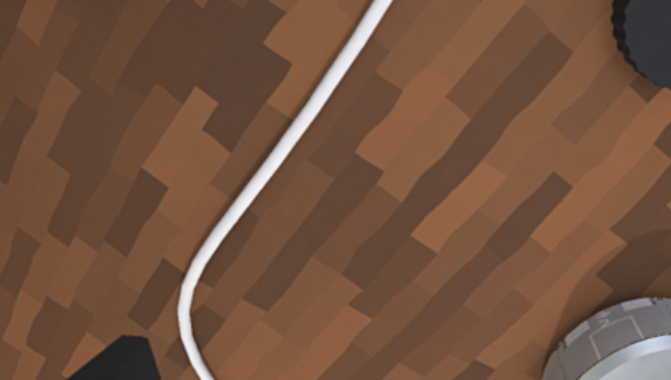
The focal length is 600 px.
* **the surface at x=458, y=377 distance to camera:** 26.2 cm
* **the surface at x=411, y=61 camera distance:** 20.2 cm
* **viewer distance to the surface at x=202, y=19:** 20.2 cm
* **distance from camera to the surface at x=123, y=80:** 21.5 cm
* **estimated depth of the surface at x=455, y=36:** 19.7 cm
